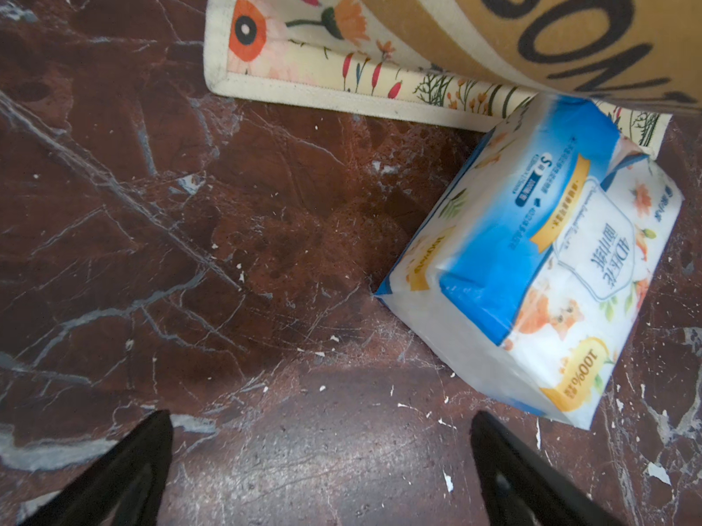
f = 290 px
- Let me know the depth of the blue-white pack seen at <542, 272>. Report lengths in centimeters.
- approximately 12.7 cm
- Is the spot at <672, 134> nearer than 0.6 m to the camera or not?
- yes
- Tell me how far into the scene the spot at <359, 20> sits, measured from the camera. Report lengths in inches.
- approximately 4.6 in
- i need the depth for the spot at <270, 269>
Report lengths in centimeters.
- approximately 15.7 cm
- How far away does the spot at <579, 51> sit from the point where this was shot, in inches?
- approximately 3.8 in
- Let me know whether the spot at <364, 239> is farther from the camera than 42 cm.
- no
